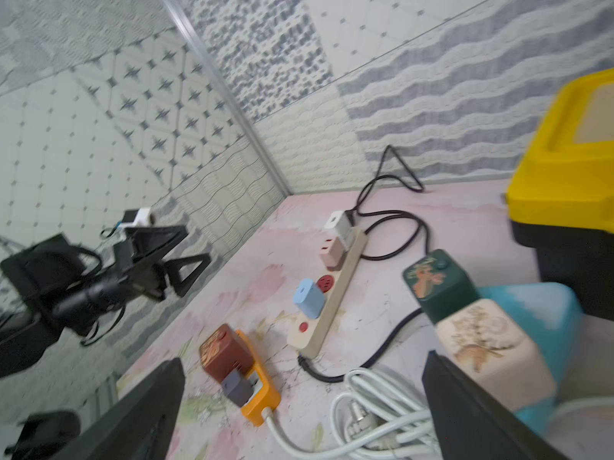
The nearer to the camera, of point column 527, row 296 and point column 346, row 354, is point column 527, row 296.
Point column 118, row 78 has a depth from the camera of 64.3cm.
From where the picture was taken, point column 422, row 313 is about 35.7cm away.
